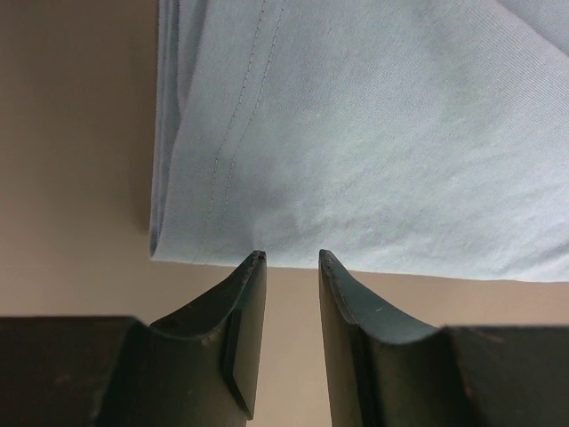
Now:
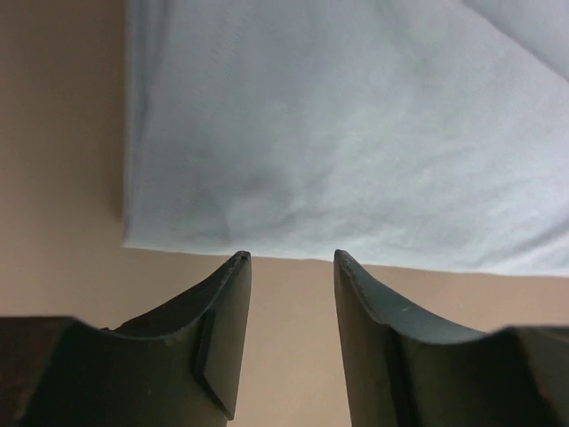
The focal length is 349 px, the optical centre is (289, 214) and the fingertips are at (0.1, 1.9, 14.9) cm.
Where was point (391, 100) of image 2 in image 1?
[424, 109]
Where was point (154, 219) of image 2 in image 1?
[181, 232]
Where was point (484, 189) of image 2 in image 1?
[511, 196]
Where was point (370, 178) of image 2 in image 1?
[397, 186]
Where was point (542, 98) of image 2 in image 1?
out of view
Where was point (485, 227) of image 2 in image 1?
[512, 234]
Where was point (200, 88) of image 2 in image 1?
[232, 99]
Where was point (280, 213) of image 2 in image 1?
[307, 223]
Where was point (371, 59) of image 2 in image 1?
[406, 67]
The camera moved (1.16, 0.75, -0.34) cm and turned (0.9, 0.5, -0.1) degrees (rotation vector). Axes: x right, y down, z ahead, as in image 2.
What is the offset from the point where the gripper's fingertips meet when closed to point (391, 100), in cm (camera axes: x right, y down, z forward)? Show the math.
Same point in image 1: (424, 109)
Lens distortion: small
Corrected for the turn = (424, 109) rotated by (-0.9, -0.5, 0.1) degrees = (420, 116)
Parallax in x = 420 - 391 = 29 px
Pixels from centre = 420 - 289 = 131 px
Depth = (focal length * move right - pixels from centre * move ahead) / parallax = (349 * 1.16 - 131 * (-0.34)) / 29 = (404.84 - (-44.54)) / 29 = 449.38 / 29 = 15.5 cm
Right of the camera = (x - centre x) * depth / focal length = (391 - 289) * 15.5 / 349 = 4.5 cm
Down from the camera = (y - centre y) * depth / focal length = (100 - 214) * 15.5 / 349 = -5.1 cm
From the fingertips = (right, down, depth) - fingertips = (4.5, -5.1, 15.5) - (0.1, 1.9, 14.9) = (4.4, -7.0, 0.6) cm
Would the fingertips close on that exact spot? no
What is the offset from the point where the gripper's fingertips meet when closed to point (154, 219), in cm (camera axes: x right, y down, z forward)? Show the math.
Same point in image 1: (181, 232)
Lens distortion: small
Corrected for the turn = (181, 232) rotated by (-0.9, -0.5, 0.1) degrees = (178, 237)
Parallax in x = 178 - 154 = 24 px
Pixels from centre = 178 - 289 = -111 px
Depth = (focal length * move right - pixels from centre * move ahead) / parallax = (349 * 1.16 - (-111) * (-0.34)) / 24 = (404.84 - 37.74) / 24 = 367.1 / 24 = 15.3 cm
Right of the camera = (x - centre x) * depth / focal length = (154 - 289) * 15.3 / 349 = -5.9 cm
Down from the camera = (y - centre y) * depth / focal length = (219 - 214) * 15.3 / 349 = 0.2 cm
From the fingertips = (right, down, depth) - fingertips = (-5.9, 0.2, 15.3) - (0.1, 1.9, 14.9) = (-6.0, -1.7, 0.4) cm
Would the fingertips close on that exact spot? no
